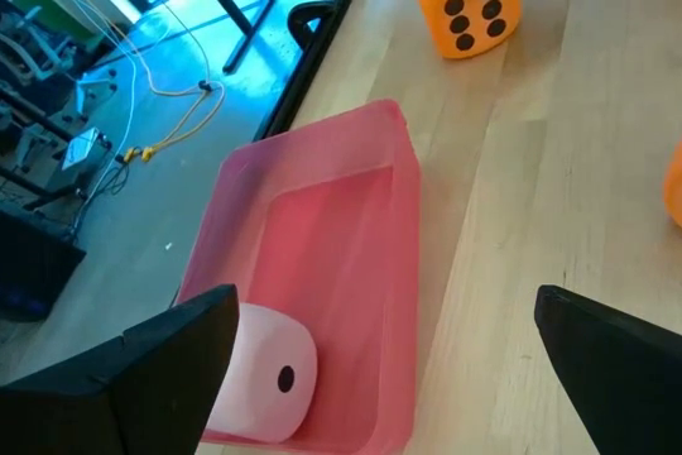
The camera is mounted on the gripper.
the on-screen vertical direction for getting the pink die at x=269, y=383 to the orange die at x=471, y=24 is up
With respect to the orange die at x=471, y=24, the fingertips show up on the left side of the frame.
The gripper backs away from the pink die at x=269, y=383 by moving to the right.
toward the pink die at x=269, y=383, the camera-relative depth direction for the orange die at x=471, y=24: closer
